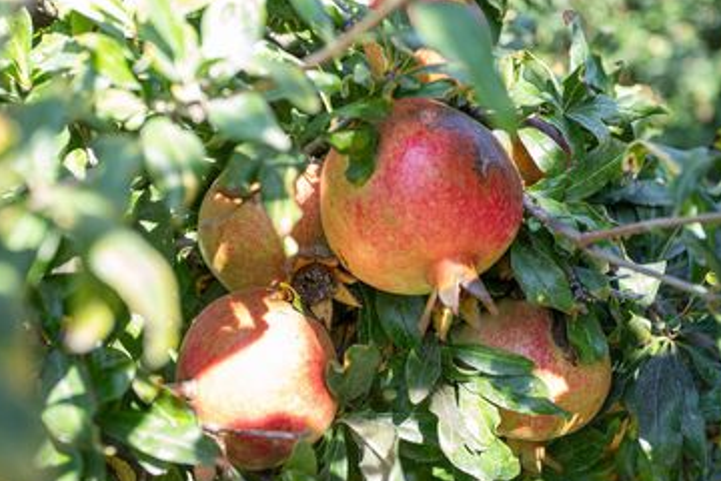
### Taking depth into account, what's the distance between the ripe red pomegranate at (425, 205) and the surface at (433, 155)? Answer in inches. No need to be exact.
1

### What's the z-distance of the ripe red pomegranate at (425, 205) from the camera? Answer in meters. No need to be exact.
0.76

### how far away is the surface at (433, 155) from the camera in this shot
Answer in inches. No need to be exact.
30

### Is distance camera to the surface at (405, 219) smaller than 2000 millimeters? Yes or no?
yes

